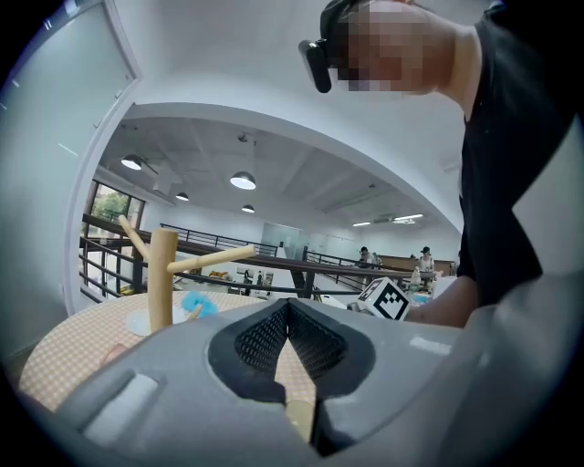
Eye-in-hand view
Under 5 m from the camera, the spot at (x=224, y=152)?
Yes

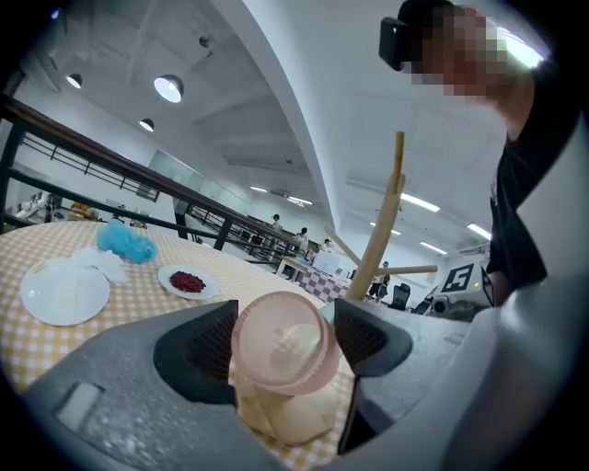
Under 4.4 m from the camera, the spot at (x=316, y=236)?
No

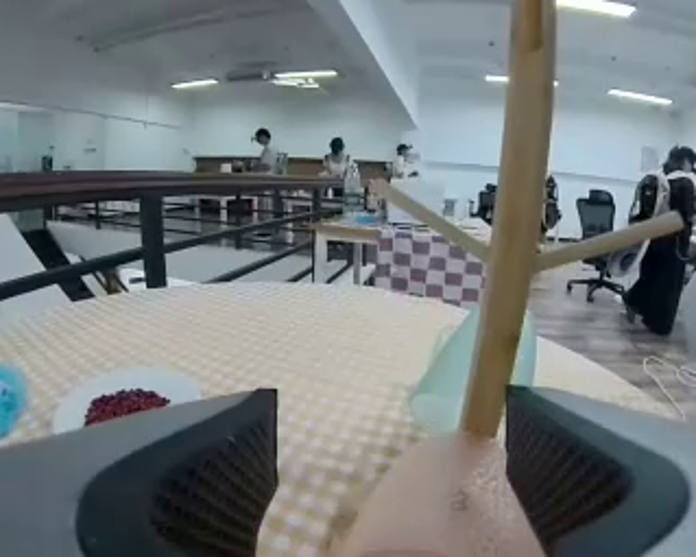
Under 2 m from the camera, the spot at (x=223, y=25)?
No

